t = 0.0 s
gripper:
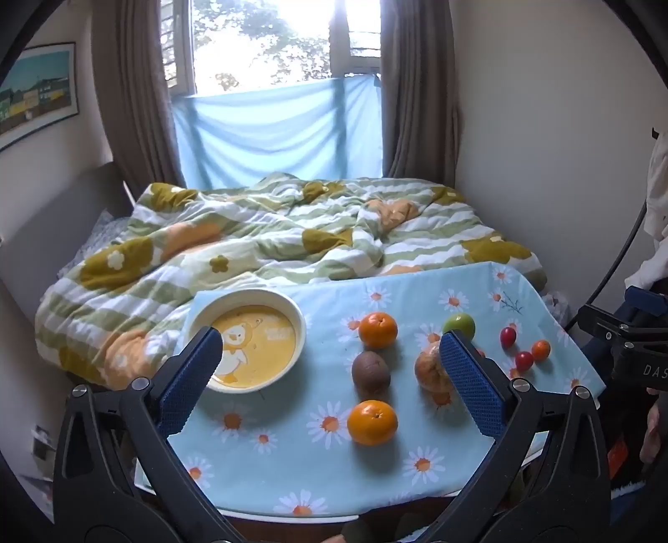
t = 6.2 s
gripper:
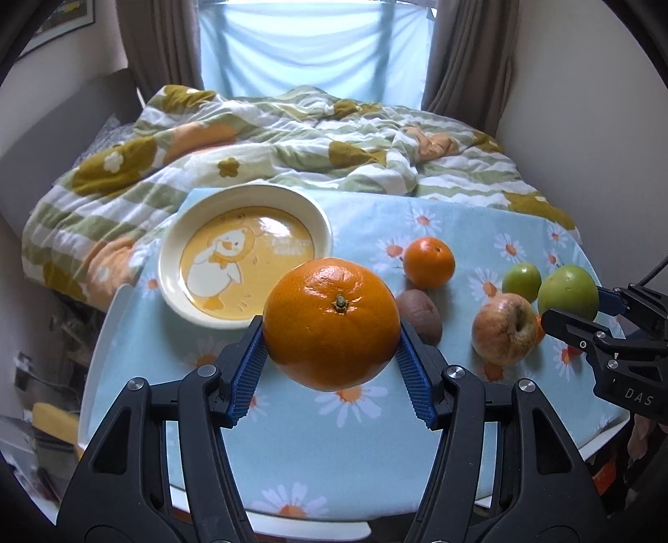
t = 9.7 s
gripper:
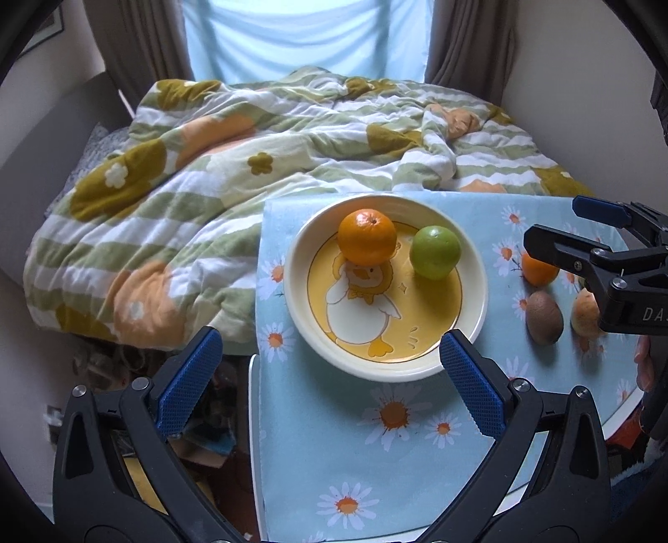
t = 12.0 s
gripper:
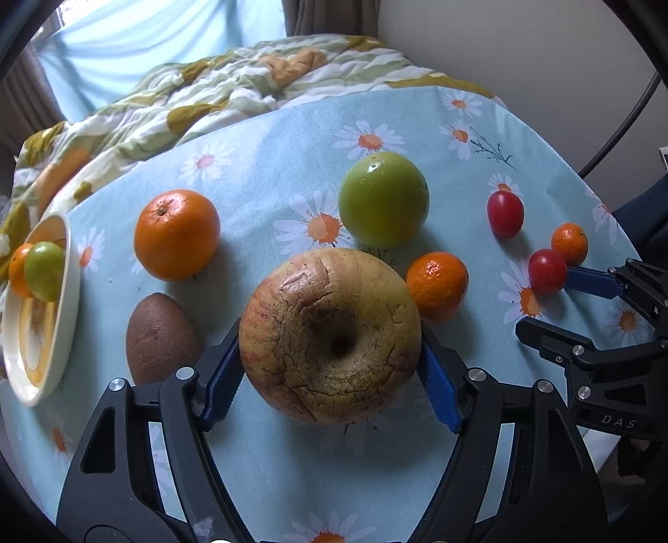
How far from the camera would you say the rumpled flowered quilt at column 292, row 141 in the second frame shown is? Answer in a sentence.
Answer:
The camera depth at the rumpled flowered quilt at column 292, row 141 in the second frame shown is 75.4 cm.
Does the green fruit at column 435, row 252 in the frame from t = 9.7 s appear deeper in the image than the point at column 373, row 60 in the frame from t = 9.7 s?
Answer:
No.
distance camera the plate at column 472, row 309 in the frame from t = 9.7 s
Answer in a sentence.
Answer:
The plate at column 472, row 309 in the frame from t = 9.7 s appears at a camera distance of 22.0 cm.
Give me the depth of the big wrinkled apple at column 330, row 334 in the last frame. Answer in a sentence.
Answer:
The range from the camera to the big wrinkled apple at column 330, row 334 in the last frame is 8.1 cm.
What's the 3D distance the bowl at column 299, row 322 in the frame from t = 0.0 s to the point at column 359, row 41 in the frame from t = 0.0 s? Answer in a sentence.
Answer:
The estimated distance from the point at column 359, row 41 in the frame from t = 0.0 s to the bowl at column 299, row 322 in the frame from t = 0.0 s is 160.8 cm.
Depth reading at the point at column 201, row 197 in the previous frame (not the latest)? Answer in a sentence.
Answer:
In camera coordinates, the point at column 201, row 197 in the previous frame (not the latest) has a depth of 55.4 cm.
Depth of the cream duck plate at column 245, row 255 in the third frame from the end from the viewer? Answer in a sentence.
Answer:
From the lens, the cream duck plate at column 245, row 255 in the third frame from the end is about 28.3 cm away.
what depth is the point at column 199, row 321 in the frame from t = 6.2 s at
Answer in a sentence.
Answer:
The point at column 199, row 321 in the frame from t = 6.2 s is at a depth of 19.9 cm.
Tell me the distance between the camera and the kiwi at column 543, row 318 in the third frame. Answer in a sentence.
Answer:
The picture puts the kiwi at column 543, row 318 in the third frame at a depth of 20.1 cm.
